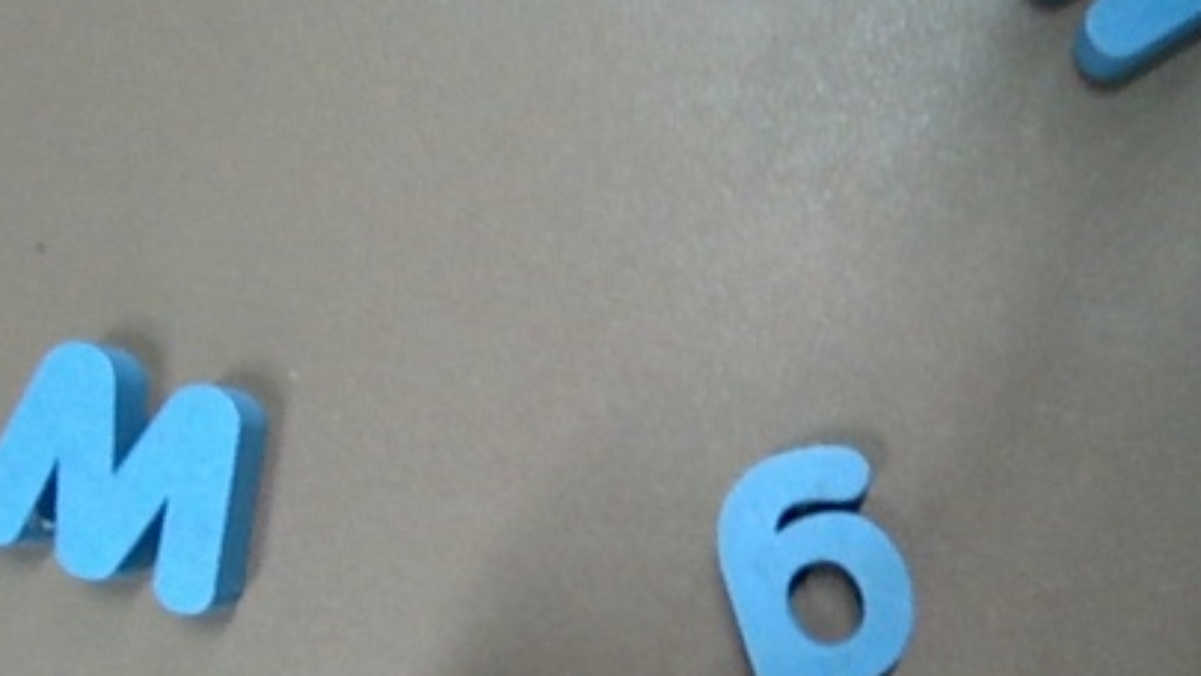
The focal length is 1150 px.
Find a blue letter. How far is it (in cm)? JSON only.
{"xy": [81, 478], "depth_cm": 15.9}
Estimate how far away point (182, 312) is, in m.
0.167
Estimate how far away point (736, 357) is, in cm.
16.1
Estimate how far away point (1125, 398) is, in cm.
15.8
